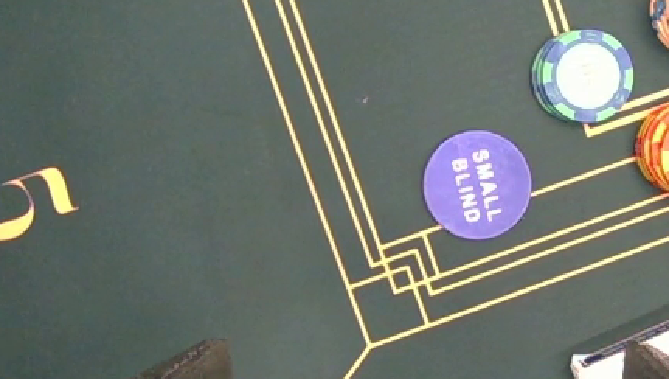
pixel (13,337) camera distance - 31.0 centimeters
pixel (509,210) camera depth - 28.4 centimeters
pixel (329,348) depth - 29.6 centimeters
depth reading for pixel (657,107) - 27.7 centimeters
depth reading for pixel (3,90) - 31.1 centimeters
depth reading for pixel (571,38) - 27.6 centimeters
